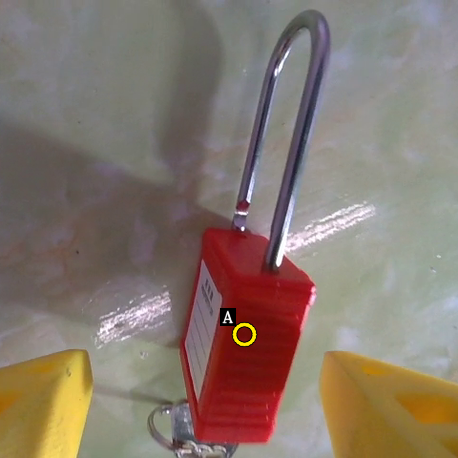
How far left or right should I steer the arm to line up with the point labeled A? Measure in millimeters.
The left/right displacement of the point labeled A relative to the tool tip is 9 mm to the right.

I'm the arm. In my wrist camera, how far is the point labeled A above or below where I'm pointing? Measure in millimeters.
Viewed through the wrist-mounted camera, the point labeled A is displaced vertically from the gripper's boresight by 10 mm up.

